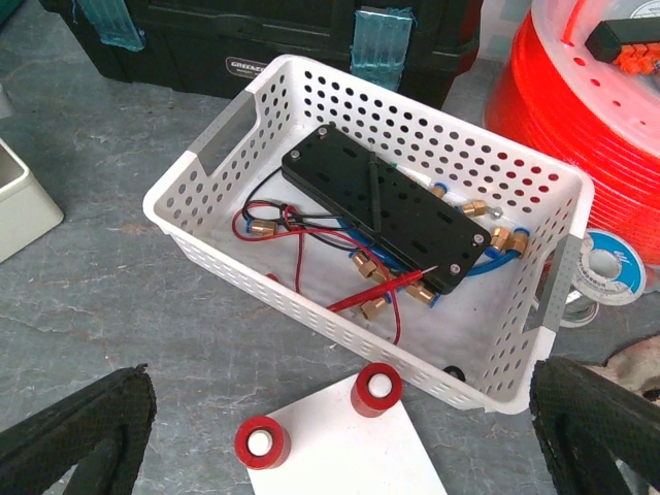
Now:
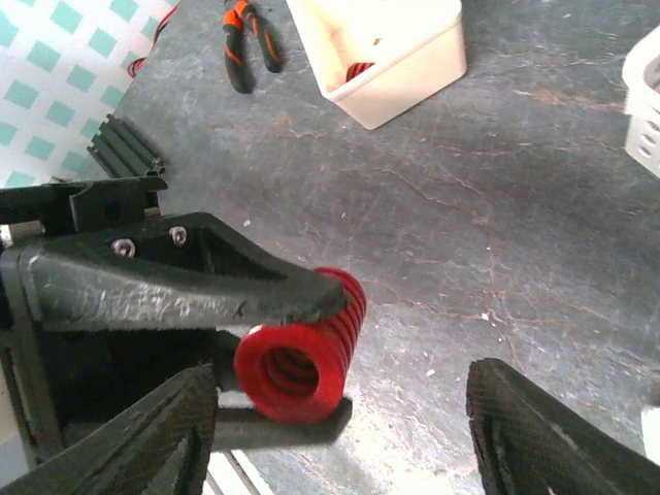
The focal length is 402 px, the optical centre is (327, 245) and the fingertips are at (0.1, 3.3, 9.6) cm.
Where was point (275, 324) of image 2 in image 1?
out of view
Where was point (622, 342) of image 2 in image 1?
[217, 392]
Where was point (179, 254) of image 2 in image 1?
out of view
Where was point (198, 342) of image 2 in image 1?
out of view
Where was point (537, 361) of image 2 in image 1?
[163, 435]
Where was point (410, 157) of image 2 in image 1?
[20, 298]
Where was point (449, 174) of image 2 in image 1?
[61, 304]
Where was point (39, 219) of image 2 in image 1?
out of view
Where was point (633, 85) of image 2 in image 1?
[150, 215]
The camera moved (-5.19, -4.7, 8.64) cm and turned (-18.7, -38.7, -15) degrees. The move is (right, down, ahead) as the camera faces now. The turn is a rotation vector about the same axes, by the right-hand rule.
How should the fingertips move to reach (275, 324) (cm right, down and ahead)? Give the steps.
Match in image 1: out of view, so can't triangulate
Depth by eye ≈ 9.6 cm
Right of the camera = (x - centre x) · depth / focal length = (275 - 327) · 9.6 / 402 = -1.2 cm
Down from the camera = (y - centre y) · depth / focal length = (324 - 245) · 9.6 / 402 = 1.9 cm
From the fingertips = (right, down, depth) - fingertips = (-1.2, 1.9, 9.6) - (0.1, 3.3, 9.6) = (-1.3, -1.4, 0.0) cm
Between the fingers? maybe
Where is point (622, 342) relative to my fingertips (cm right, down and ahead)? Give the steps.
Match in image 1: (217, 392)
Lens distortion: small
With the camera's turn undone = (217, 392) rotated by (18.7, 38.7, 15) degrees = (481, 258)
Disparity in x = 481 - 622 = -141 px
Pixels from centre = 481 - 327 = 154 px
Depth = (focal length · move right - pixels from centre · move ahead) / disparity = (402 · (-5.19) - 154 · 8.64) / (-141) = (-2086.38 - 1330.56) / (-141) = -3416.94 / (-141) = 24.2 cm
Right of the camera ≈ 18.0 cm
Down from the camera ≈ 6.0 cm
From the fingertips = (right, down, depth) - fingertips = (18.0, 6.0, 24.2) - (0.1, 3.3, 9.6) = (17.9, 2.7, 14.6) cm
Between the fingers? no
